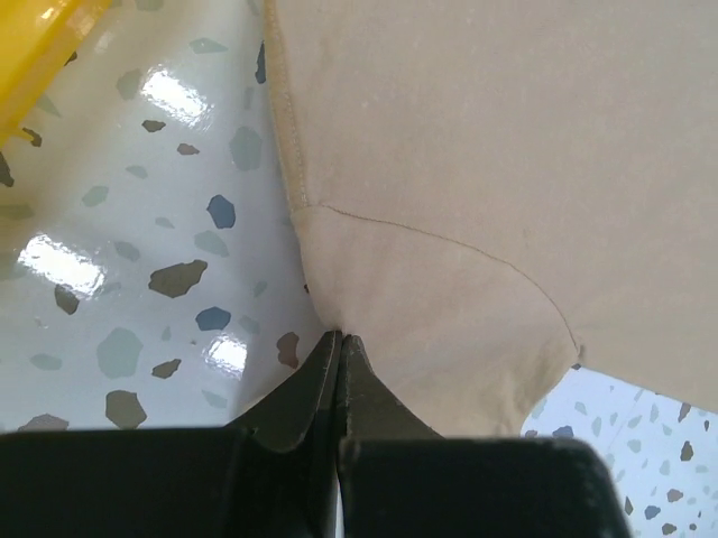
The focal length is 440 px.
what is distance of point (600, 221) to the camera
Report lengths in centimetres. 29.1cm.
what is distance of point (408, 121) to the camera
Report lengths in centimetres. 23.3cm.
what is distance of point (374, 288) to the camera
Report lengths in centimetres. 23.7cm.
